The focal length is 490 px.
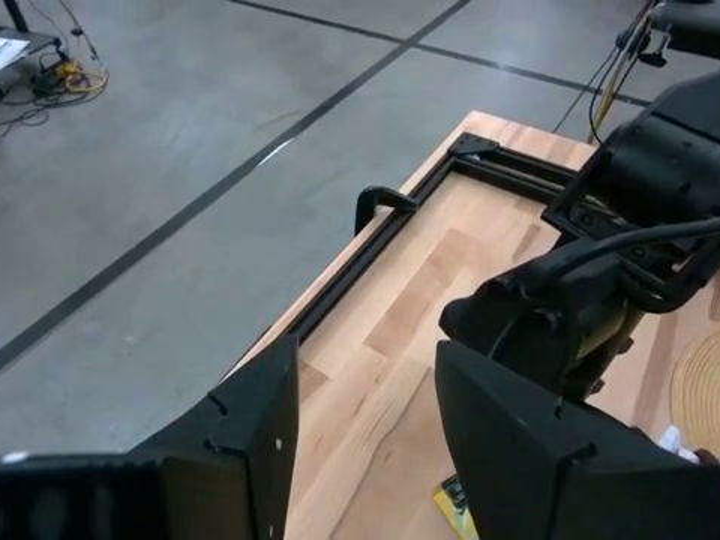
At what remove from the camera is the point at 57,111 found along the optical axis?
2.570 metres

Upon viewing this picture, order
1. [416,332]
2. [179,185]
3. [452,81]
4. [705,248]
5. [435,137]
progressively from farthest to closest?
[452,81] → [435,137] → [179,185] → [416,332] → [705,248]

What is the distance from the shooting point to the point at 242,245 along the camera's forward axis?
6.153ft

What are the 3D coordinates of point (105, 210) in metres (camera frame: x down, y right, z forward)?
(-0.254, -1.090, 2.010)

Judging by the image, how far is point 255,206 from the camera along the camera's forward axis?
204.1 cm

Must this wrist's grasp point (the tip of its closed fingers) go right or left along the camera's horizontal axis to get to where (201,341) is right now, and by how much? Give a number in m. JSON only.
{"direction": "left", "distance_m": 0.525}

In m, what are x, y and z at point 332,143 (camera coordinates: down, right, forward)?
(-0.615, -0.138, 2.361)

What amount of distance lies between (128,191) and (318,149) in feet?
2.923

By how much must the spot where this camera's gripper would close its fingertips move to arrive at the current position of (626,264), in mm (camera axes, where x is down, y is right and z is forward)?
(-23, 130, 141)

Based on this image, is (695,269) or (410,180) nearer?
(695,269)

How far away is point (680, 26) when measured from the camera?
847 millimetres

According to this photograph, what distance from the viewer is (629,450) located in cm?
6.3

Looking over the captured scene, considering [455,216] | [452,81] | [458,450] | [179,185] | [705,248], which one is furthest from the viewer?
[452,81]

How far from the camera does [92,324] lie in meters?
1.606

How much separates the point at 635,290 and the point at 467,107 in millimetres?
2529

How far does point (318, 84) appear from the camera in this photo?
2.760m

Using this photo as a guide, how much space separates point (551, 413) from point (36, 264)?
7.025 ft

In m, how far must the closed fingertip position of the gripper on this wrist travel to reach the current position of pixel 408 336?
0.438

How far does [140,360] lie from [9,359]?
43.6cm

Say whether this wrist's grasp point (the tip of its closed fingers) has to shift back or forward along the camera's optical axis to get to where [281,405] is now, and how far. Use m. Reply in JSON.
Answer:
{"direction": "back", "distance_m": 0.029}

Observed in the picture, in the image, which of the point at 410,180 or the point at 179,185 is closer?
the point at 410,180

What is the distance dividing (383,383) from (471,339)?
246 millimetres

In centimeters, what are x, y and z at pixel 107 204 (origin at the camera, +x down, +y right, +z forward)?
(-28.4, -110.0, 204.1)

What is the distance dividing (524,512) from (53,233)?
225.2 centimetres

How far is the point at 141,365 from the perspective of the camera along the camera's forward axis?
1.500 m

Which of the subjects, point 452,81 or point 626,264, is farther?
point 452,81

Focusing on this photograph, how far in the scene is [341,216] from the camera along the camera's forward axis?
199.1 cm
